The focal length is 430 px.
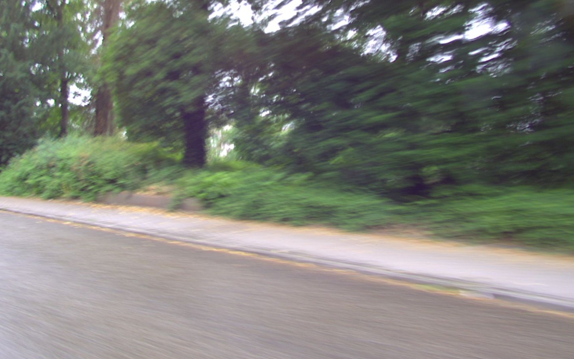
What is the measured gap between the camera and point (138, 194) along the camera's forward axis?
12581 millimetres

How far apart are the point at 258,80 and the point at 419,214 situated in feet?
17.6

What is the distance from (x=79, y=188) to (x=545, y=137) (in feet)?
43.5

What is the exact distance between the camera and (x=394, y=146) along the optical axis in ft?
25.9

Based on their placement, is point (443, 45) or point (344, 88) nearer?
point (443, 45)

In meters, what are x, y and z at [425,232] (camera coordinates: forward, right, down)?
(7.83, 2.36, 0.87)

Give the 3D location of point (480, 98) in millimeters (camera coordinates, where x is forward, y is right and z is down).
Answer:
(6973, 2942, -1217)

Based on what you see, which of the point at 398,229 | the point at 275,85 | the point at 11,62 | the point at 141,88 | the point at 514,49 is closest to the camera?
the point at 514,49

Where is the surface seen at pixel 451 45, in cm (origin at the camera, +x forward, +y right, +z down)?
(684, 249, -201)

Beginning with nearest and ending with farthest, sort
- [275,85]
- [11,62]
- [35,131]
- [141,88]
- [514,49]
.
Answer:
[514,49] → [275,85] → [141,88] → [11,62] → [35,131]

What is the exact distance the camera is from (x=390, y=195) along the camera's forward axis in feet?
28.9

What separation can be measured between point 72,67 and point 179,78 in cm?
1146

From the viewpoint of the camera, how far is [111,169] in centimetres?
1312

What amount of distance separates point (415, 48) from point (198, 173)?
6252 mm

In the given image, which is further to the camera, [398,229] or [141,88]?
[141,88]

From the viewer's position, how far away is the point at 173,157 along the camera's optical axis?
14.7m

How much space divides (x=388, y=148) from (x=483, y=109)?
1670 millimetres

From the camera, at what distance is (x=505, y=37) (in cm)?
677

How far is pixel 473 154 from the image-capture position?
289 inches

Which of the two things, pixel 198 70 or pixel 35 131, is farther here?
pixel 35 131

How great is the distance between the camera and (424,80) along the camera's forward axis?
718 centimetres

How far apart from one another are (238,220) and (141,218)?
2.56m

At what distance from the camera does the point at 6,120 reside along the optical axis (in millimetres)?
18900
